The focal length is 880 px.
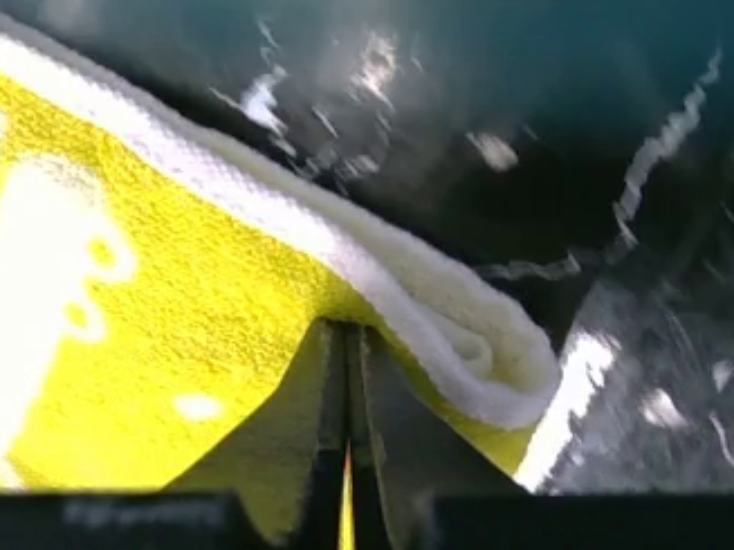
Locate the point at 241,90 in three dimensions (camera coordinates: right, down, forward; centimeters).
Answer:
(-1.9, -2.8, 13.2)

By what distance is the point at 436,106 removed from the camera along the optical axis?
0.119 metres

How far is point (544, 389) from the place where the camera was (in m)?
0.135

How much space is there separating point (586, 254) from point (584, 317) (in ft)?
0.038

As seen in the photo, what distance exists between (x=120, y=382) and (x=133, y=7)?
80mm

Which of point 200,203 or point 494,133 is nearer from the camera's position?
point 494,133

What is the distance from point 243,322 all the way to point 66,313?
4.3cm

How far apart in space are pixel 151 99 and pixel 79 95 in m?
0.012

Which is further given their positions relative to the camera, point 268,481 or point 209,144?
point 209,144

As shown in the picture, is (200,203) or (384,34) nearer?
(384,34)

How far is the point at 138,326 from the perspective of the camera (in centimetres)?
16.5

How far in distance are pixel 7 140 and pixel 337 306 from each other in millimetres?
64

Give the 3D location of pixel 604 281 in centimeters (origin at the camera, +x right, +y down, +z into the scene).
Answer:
(3.4, 0.1, 12.5)

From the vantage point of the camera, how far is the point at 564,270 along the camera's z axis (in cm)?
12.7

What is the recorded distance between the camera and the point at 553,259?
12.7cm

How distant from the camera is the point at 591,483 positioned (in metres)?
0.152

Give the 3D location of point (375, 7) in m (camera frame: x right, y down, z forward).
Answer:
(0.001, -0.035, 0.114)

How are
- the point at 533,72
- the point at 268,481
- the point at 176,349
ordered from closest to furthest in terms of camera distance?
the point at 268,481
the point at 533,72
the point at 176,349

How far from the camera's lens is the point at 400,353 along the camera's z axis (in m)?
0.135

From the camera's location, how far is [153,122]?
134mm

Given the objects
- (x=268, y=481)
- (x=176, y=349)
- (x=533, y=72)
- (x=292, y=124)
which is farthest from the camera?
(x=176, y=349)

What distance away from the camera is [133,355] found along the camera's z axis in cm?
17.1
